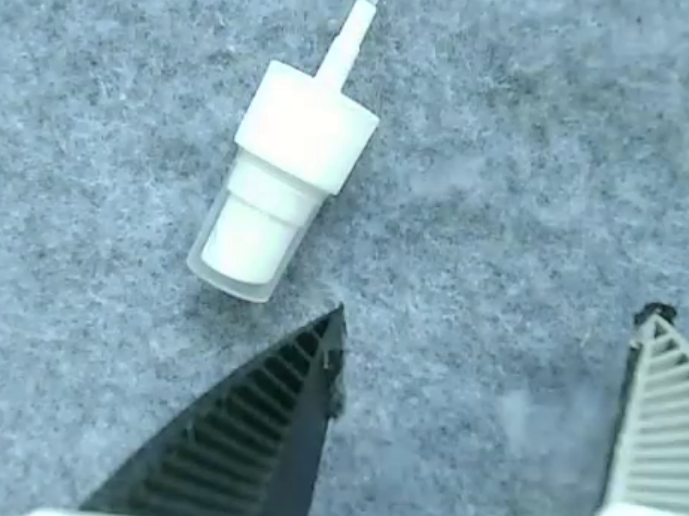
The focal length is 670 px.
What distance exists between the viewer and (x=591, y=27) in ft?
0.42

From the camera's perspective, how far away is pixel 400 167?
13.3 cm

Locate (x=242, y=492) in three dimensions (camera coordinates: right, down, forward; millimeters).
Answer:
(-13, 29, 85)

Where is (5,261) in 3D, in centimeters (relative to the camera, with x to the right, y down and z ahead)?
(-7.3, 0.1, 14.9)

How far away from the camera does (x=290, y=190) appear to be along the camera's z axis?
0.12 m

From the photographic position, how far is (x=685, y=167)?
124mm

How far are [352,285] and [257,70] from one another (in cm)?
4.9

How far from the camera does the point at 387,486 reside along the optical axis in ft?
0.44

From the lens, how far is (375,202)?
0.13 meters

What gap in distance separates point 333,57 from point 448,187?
0.109ft

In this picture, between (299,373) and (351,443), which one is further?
(351,443)

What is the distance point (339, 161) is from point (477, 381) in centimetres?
5.0

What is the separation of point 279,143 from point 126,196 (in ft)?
0.15

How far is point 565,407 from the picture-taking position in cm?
12.7

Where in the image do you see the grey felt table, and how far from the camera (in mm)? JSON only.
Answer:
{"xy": [662, 52], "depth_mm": 124}

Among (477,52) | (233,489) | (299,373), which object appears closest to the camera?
(233,489)

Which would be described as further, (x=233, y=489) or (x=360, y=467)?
(x=360, y=467)

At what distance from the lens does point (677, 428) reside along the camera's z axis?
9.5 cm
